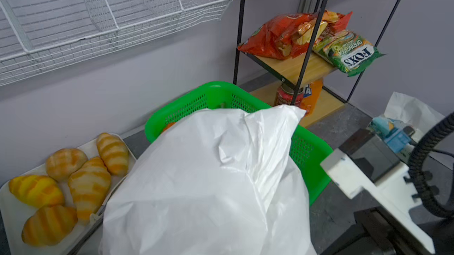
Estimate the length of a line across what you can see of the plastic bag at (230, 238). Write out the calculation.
Real span ≈ 16.0 cm
Endpoints: (101, 246), (308, 234)
Span in the image = √((308 − 101)² + (246 − 234)²) = 207 px
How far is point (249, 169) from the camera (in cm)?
17.7
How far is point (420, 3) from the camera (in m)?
0.574
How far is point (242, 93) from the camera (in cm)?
60.2
